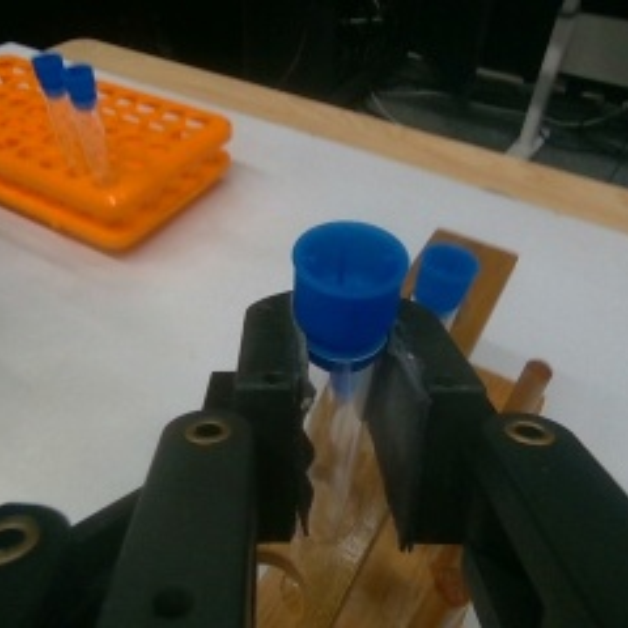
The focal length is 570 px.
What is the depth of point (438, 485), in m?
0.077
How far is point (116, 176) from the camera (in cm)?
34.0
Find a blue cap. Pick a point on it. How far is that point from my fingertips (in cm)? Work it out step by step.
Where the fingertips would meet: pixel (324, 346), depth ≈ 11.2 cm
Blue cap: pixel (351, 262), depth ≈ 6.9 cm
Forward = object depth − fingertip depth = 6.9 − 11.2 = -4.3 cm
Right of the fingertips ≈ 0.0 cm
Down from the fingertips ≈ -1.3 cm
Distance = √(forward² + right² + down²) = √((-4.3)² + 0.0² + (-1.3)²) = 4.5 cm
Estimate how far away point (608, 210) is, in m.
0.433
